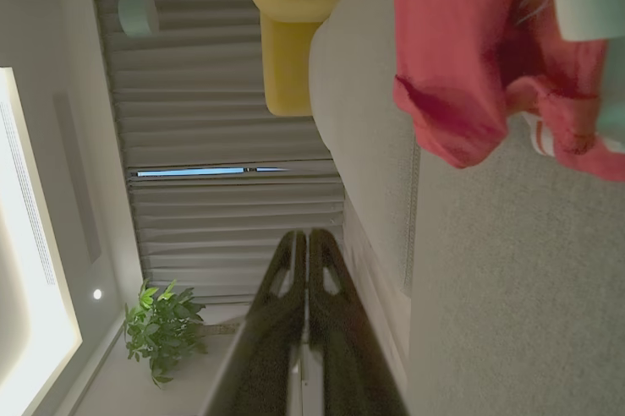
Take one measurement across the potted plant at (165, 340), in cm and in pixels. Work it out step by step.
Actual span ≈ 74.2 cm
Opposite edges: (163, 290), (168, 382)
Span in the image = √((168 - 163)² + (382 - 290)²) = 92 px
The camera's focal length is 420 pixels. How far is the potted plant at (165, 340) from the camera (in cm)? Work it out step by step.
Distance from the camera = focal length × actual span / span in the image = 420 × 74.2 / 92 = 338.7 cm
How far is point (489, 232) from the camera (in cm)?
23.8
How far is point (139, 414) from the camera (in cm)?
301.7
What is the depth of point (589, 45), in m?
0.112
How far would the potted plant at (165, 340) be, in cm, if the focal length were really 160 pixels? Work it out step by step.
Distance from the camera = focal length × actual span / span in the image = 160 × 74.2 / 92 = 129.0 cm
